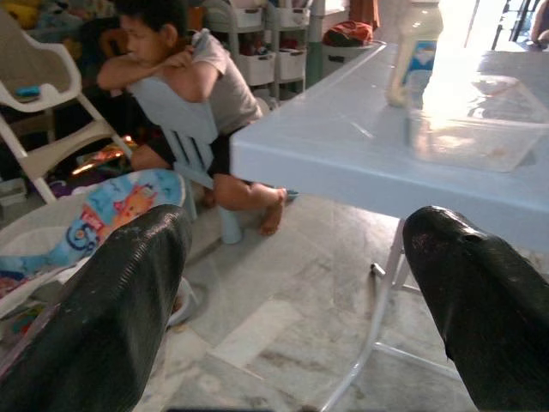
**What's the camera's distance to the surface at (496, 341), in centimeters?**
approximately 6.4 cm

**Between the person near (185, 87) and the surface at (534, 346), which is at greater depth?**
the person near (185, 87)

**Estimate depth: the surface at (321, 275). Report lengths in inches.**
approximately 48.1 in

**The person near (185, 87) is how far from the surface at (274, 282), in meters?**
approximately 0.677 m

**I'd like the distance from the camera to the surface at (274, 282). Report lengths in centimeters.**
approximately 119.0 cm

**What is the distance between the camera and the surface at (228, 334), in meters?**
approximately 1.023 m

